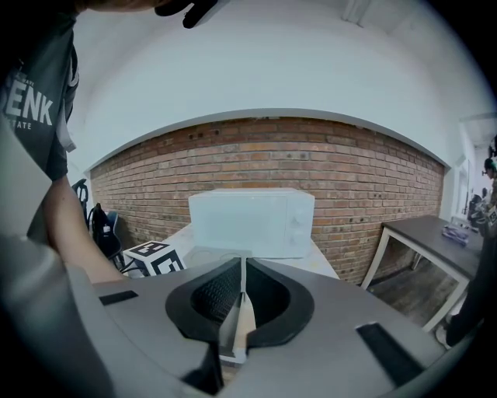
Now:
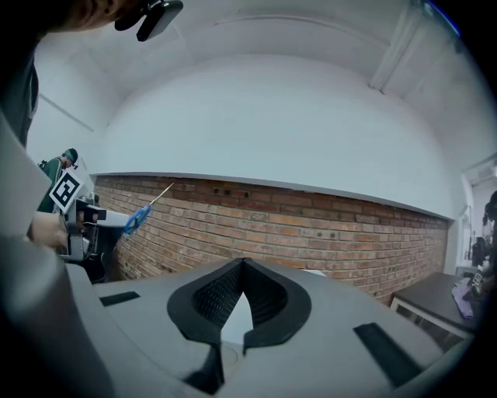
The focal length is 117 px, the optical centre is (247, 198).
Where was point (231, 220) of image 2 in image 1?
[207, 157]
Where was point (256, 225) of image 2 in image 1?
[229, 157]
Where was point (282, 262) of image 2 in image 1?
[257, 185]
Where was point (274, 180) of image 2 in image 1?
[233, 110]
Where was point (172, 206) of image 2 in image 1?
[159, 162]
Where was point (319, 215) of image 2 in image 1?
[286, 138]
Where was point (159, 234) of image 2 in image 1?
[154, 189]
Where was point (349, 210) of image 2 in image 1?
[319, 131]
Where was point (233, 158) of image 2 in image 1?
[196, 103]
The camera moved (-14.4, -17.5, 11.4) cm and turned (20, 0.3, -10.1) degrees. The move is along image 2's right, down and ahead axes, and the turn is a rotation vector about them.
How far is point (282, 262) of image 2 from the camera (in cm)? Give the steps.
In image 1: (257, 185)
Lens distortion: too large to triangulate
Depth by eye ≈ 59.6 cm
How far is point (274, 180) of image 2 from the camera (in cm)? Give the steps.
In image 1: (233, 110)
Lens distortion: too large to triangulate
Depth by eye ≈ 55.3 cm
